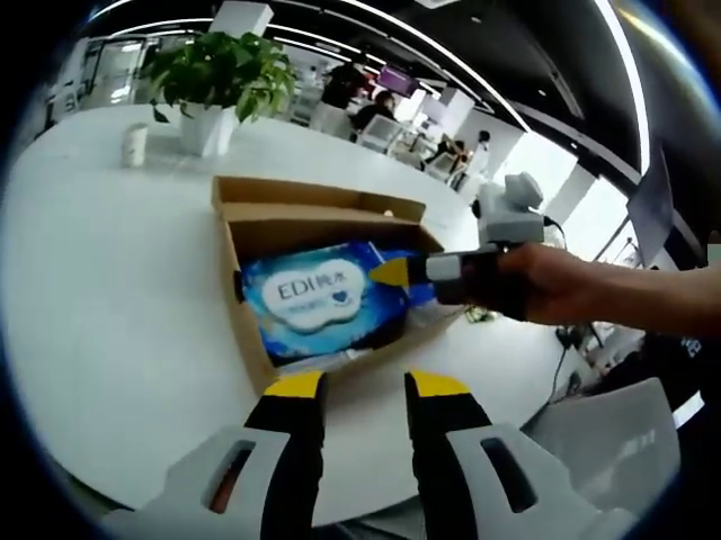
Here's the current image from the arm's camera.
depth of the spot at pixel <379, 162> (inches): 36.9
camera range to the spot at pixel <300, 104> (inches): 93.3
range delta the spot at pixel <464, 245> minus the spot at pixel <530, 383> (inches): 12.7
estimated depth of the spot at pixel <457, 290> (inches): 8.3
